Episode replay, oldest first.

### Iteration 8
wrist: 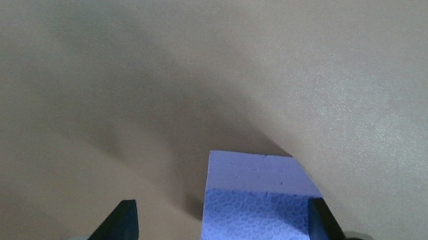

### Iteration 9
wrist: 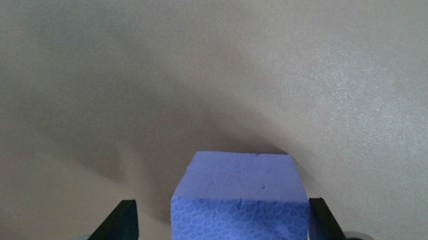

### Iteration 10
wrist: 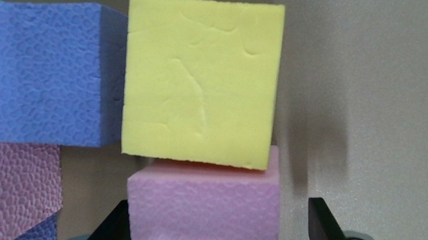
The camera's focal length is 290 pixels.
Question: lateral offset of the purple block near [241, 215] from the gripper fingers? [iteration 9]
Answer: 1.0 centimeters right

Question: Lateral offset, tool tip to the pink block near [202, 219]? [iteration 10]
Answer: 0.5 centimeters left

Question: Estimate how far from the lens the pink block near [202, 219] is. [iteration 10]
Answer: Approximately 11.3 centimeters

